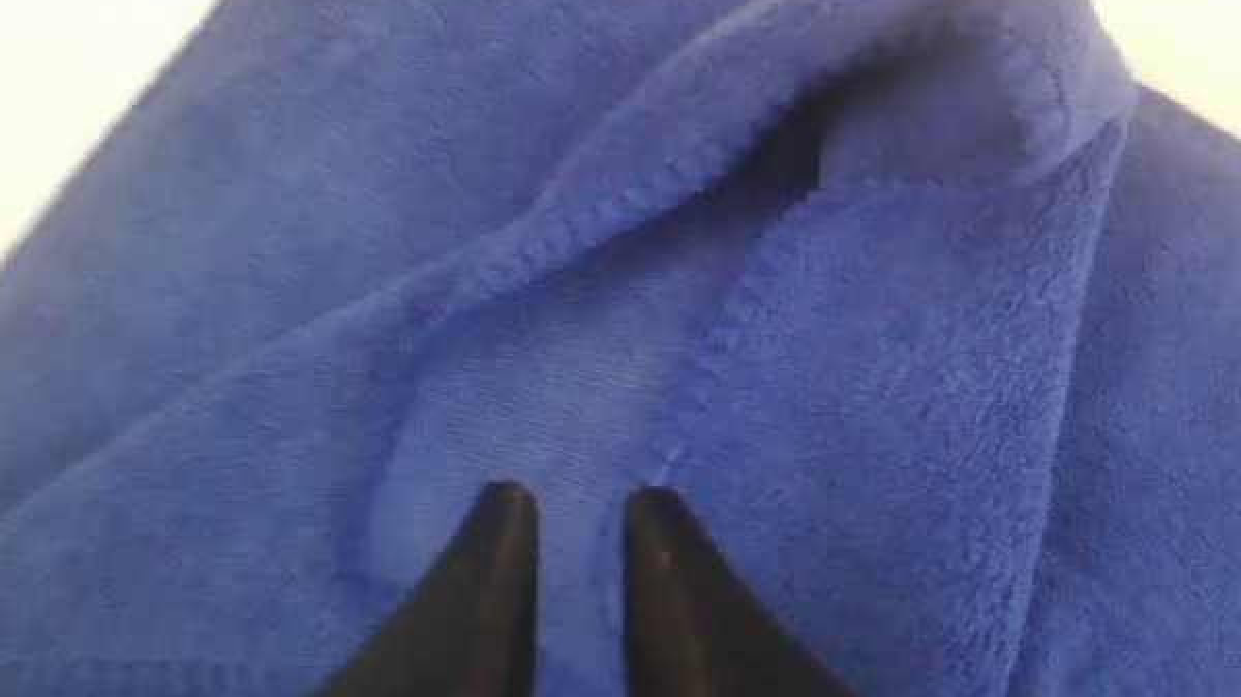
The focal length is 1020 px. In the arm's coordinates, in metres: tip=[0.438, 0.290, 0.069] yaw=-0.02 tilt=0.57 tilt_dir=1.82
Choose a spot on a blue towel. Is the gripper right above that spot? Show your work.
Blue towel: pixel (571, 170)
Spot straight below the gripper: (616, 547)
Gap right in the picture ≈ -0.008 m
Gap up in the picture ≈ 0.065 m
Picture right, in the arm's axes = (cos(yaw), sin(yaw)) = (cos(-0.02), sin(-0.02)) = (1.000, -0.020)
Picture up, in the arm's axes = (-sin(yaw), cos(yaw)) = (0.020, 1.000)
Move = gap right × picture right + gap up × picture up = -0.008 × (1.000, -0.020) + 0.065 × (0.020, 1.000) = (-0.007, 0.065) m
New position = tip + move = (0.438, 0.290) + (-0.007, 0.065) = (0.431, 0.355) m
Distance to move = √((-0.007)² + 0.065²) = 0.065 m
Lined up (within 0.02 m)? 0.065 ≥ 0.02, so no
